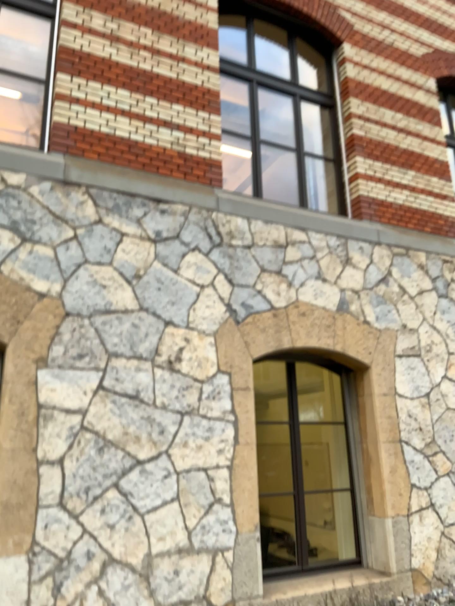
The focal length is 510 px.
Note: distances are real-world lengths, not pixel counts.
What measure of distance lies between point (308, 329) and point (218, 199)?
1472 mm

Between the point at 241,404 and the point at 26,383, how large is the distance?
1.69 m

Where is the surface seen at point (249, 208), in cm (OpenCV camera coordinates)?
(21, -84, 482)

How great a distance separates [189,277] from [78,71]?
2113 mm

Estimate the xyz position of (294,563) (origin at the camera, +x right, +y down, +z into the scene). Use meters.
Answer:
(0.61, 2.42, 4.59)

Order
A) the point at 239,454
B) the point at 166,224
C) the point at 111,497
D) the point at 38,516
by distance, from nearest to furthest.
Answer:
1. the point at 38,516
2. the point at 111,497
3. the point at 239,454
4. the point at 166,224

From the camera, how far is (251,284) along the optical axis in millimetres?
4594

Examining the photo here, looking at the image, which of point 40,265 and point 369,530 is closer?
point 40,265

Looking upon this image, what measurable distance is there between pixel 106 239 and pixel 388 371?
295 cm

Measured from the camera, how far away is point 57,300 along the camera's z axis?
376 centimetres

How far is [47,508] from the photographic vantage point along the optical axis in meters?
3.37

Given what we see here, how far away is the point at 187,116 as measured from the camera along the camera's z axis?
489cm

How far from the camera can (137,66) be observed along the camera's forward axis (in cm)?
478

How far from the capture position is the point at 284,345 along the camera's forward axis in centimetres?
456

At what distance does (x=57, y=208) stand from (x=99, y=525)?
7.71ft

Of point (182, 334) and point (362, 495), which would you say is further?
point (362, 495)

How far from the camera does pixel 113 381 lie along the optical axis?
379 cm

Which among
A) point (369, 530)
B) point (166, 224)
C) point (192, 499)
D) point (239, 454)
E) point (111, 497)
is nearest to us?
point (111, 497)

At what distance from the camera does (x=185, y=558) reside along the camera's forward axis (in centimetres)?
368

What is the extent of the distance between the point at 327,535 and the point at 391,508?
0.66 meters

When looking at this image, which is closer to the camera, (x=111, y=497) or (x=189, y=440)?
(x=111, y=497)

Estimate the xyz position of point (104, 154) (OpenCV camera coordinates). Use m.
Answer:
(-1.06, -1.23, 4.38)

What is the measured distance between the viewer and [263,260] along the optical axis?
4715 millimetres
